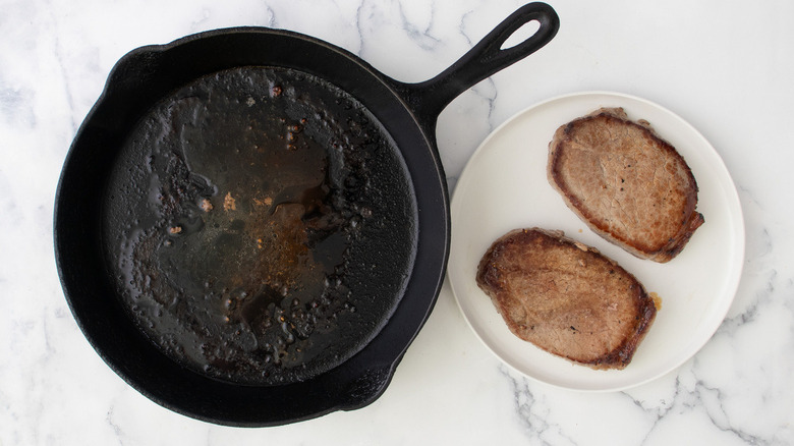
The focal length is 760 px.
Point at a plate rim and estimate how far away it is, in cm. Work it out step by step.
Pixel: (727, 193)
Endpoints: (464, 167), (737, 289)
Size in pixels = √((737 - 464)² + (289 - 167)²) = 299 px
Real size ≈ 24.4 cm
Distance from the camera = focal length × real size / size in pixels = 760 × 24.4 / 299 = 62.0 cm
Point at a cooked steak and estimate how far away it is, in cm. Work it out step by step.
Pixel: (566, 297)
Endpoints: (487, 253), (641, 338)
Size in pixels = √((641 - 487)² + (338 - 253)²) = 176 px
Real size ≈ 14.5 cm
Distance from the camera = focal length × real size / size in pixels = 760 × 14.5 / 176 = 62.6 cm
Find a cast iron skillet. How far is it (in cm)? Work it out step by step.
Pixel: (369, 105)
Endpoints: (75, 317), (556, 32)
Size in pixels = √((556 - 75)² + (317 - 32)²) = 559 px
Real size ≈ 44.0 cm
Distance from the camera = focal length × real size / size in pixels = 760 × 44.0 / 559 = 59.8 cm
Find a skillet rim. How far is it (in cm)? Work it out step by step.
Pixel: (365, 356)
Endpoints: (84, 121), (420, 326)
Size in pixels = √((420 - 84)² + (326 - 121)²) = 394 px
Real size ≈ 30.4 cm
Distance from the camera = focal length × real size / size in pixels = 760 × 30.4 / 394 = 58.6 cm
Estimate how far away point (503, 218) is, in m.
0.62
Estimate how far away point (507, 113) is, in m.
0.63
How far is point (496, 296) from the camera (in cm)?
61.5
